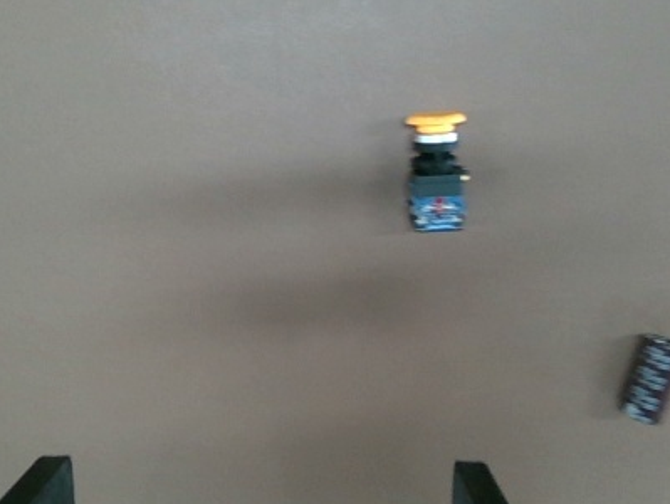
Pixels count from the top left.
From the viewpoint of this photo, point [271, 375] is 50.6 centimeters away.
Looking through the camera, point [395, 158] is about 46.5 centimeters away.
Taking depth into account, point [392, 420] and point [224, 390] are 13.4 centimeters apart.
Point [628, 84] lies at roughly 45.5 centimeters from the camera.
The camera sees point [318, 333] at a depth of 49.8 centimeters.
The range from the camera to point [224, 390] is 50.8 centimeters.
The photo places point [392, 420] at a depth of 51.7 centimeters.
